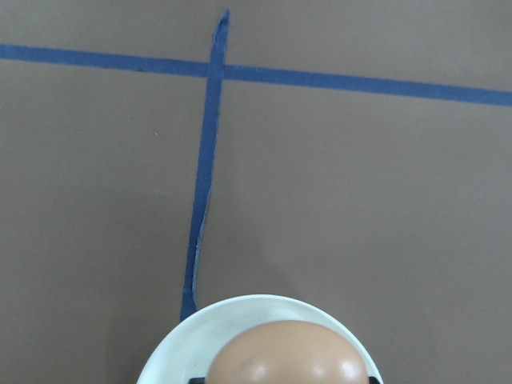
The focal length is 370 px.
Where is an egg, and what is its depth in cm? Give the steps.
Pixel: (278, 352)
Endpoints: (219, 352), (358, 352)
Span in pixels = 358 - 219 = 139 px
Actual span ≈ 6.5 cm
Depth = focal length × actual span / span in pixels = 370 × 6.5 / 139 = 17.3 cm
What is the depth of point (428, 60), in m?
0.24
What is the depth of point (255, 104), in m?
0.24
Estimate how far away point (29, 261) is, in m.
0.22
